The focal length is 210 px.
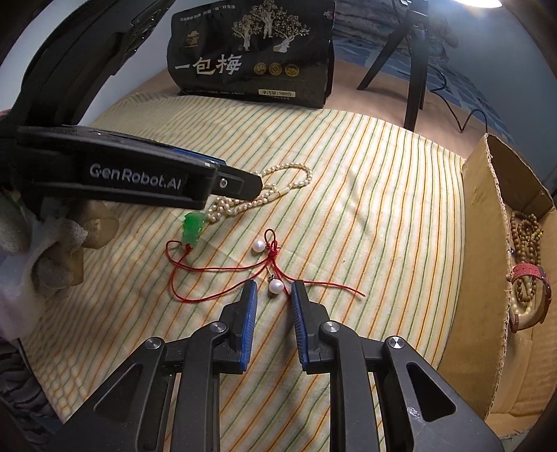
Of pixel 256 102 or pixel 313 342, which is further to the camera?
pixel 256 102

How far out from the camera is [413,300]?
114 mm

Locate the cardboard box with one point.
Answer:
(484, 243)

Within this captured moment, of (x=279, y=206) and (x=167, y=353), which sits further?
(x=279, y=206)

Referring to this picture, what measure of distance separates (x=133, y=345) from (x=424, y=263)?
0.212 metres

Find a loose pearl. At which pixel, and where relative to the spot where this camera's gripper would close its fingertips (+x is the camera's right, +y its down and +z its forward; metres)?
(277, 287), offset (0.001, -0.004, -0.007)

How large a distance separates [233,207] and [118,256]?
0.348ft

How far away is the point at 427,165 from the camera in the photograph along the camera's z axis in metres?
0.172

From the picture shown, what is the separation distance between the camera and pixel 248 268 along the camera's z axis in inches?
5.15

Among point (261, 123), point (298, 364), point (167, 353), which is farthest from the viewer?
point (261, 123)

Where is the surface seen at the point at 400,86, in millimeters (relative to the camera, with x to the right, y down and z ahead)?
(241, -277, 287)

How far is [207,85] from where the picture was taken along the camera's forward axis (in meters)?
0.235

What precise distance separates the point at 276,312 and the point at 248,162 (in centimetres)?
12.6

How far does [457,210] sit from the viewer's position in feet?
0.473

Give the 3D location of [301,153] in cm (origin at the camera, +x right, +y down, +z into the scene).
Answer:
(2.4, -7.0, 18.2)

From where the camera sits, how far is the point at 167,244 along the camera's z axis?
0.463 feet

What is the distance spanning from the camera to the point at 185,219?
0.150 meters

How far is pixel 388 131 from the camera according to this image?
0.197 meters

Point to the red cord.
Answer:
[223, 269]

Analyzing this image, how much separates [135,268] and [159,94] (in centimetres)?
31.9
